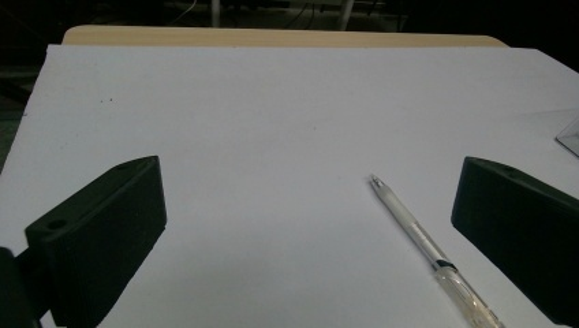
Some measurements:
<question>What distance is point (191, 116) from the camera at?</question>
<answer>Approximately 10.9 inches.</answer>
<question>Can you tell if point (49, 137) is more than 20 inches away from the camera? Yes or no?</question>
<answer>No.</answer>
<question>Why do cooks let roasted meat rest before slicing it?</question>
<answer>Resting helps the meat hold on to its juices, so it stays moist when cut.</answer>
<question>Farther one, the pen @ (422, 246) or point (541, 130)?</question>
<answer>Point (541, 130).</answer>
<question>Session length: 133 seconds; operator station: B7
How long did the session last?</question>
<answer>133 seconds</answer>
<question>What's the depth to point (241, 149)?</question>
<answer>Approximately 10.2 inches.</answer>
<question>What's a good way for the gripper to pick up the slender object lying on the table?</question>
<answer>Close the jaws gently across the middle of its barrel, so it stays balanced and doesn't roll away.</answer>
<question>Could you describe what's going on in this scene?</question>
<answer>Two dark gripper jaws are held open over a table covered with a white sheet. A clear pen lies near the right jaw, and part of a transparent object shows at the right edge. The area beyond the table is dark.</answer>
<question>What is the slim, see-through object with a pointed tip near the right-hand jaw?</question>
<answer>A clear pen</answer>
